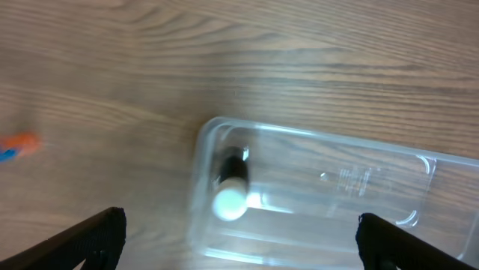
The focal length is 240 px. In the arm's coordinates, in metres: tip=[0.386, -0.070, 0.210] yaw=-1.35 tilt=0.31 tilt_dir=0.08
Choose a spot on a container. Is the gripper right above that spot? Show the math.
Container: pixel (326, 177)
Where the gripper would land: (232, 136)
Error right in the picture ≈ 0.127 m
Error up in the picture ≈ -0.054 m
Picture right, in the arm's axes = (cos(yaw), sin(yaw)) = (cos(-1.35), sin(-1.35)) = (0.219, -0.976)
Picture up, in the arm's axes = (-sin(yaw), cos(yaw)) = (0.976, 0.219)
Move = error right × picture right + error up × picture up = 0.127 × (0.219, -0.976) + (-0.054) × (0.976, 0.219) = (-0.025, -0.136) m
New position = tip + move = (0.386, -0.070) + (-0.025, -0.136) = (0.361, -0.206) m
Distance to move = √((-0.025)² + (-0.136)²) = 0.138 m
Lined up (within 0.02 m)? 0.138 ≥ 0.02, so no
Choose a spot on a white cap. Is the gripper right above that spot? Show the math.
White cap: pixel (230, 206)
Where the gripper would land: (232, 136)
Error right in the picture ≈ -0.002 m
Error up in the picture ≈ -0.043 m
Picture right, in the arm's axes = (cos(yaw), sin(yaw)) = (cos(-1.35), sin(-1.35)) = (0.219, -0.976)
Picture up, in the arm's axes = (-sin(yaw), cos(yaw)) = (0.976, 0.219)
Move = error right × picture right + error up × picture up = -0.002 × (0.219, -0.976) + (-0.043) × (0.976, 0.219) = (-0.042, -0.007) m
New position = tip + move = (0.386, -0.070) + (-0.042, -0.007) = (0.344, -0.077) m
Distance to move = √((-0.042)² + (-0.007)²) = 0.043 m
Lined up (within 0.02 m)? 0.043 ≥ 0.02, so no
